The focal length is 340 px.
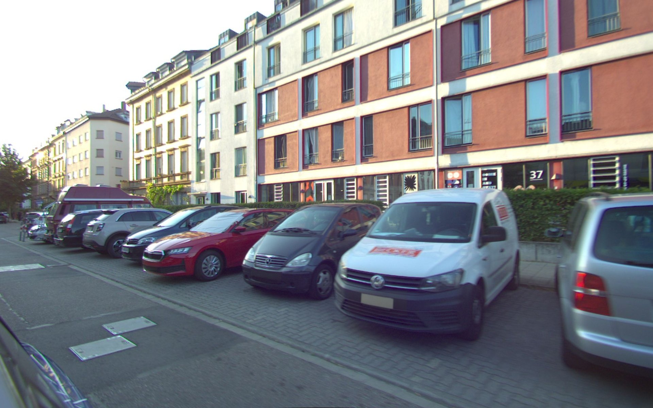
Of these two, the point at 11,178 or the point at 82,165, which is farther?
the point at 82,165

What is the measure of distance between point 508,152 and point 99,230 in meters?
15.9

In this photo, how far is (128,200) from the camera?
15459 millimetres

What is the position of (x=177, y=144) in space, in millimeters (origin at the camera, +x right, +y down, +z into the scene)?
(-15059, -5898, 35457)

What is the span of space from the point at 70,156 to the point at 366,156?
65.4m

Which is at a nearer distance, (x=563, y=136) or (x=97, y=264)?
(x=97, y=264)

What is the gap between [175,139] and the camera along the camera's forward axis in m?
35.8

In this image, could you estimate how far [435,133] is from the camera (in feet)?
56.2

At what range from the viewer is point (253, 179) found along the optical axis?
2670cm

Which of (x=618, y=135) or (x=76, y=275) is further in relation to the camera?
(x=618, y=135)

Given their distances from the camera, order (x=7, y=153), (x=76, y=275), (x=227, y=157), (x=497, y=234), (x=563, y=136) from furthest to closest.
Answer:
(x=7, y=153), (x=227, y=157), (x=563, y=136), (x=76, y=275), (x=497, y=234)

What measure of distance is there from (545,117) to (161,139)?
3630 cm

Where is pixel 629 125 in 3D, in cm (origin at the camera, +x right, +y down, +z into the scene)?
(1120, -273, 1232)

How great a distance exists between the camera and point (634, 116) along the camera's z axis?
12256mm

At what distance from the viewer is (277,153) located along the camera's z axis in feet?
82.9

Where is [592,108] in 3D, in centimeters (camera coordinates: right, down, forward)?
(1046, -355, 1308)

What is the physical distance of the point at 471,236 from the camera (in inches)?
159

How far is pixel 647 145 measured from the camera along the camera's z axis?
12.0 m

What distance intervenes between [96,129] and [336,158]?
51.4m

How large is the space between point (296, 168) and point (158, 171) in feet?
74.8

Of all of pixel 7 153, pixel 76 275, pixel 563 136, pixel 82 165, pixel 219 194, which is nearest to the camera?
pixel 76 275

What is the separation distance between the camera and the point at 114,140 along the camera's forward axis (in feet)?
185

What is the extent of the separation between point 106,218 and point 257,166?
613 inches
